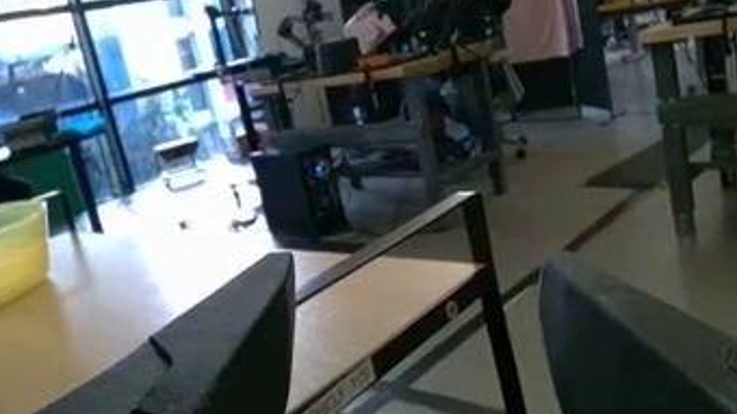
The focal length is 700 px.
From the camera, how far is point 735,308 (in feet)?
6.841

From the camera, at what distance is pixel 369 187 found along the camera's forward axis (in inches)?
147.31

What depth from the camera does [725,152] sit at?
2.652 metres

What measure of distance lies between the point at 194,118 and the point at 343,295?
4.377 metres

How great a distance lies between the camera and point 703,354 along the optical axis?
0.073 m

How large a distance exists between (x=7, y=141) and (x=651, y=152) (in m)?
3.158

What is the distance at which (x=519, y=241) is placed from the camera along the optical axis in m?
2.928

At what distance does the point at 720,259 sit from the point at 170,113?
10.768 ft

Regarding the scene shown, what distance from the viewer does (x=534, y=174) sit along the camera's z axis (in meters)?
3.730

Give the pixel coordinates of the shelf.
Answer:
[111,324]

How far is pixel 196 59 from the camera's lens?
455.9 cm

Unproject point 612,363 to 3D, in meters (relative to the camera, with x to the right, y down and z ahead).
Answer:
(0.029, 0.018, 0.084)

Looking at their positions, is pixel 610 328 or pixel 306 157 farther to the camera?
pixel 306 157

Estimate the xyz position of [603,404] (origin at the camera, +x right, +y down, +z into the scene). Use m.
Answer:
(0.029, 0.024, 0.087)

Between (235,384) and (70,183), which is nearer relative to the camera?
(235,384)

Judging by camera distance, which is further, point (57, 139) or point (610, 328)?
point (57, 139)

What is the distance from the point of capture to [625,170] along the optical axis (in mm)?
3485

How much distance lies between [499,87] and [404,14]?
0.864 m
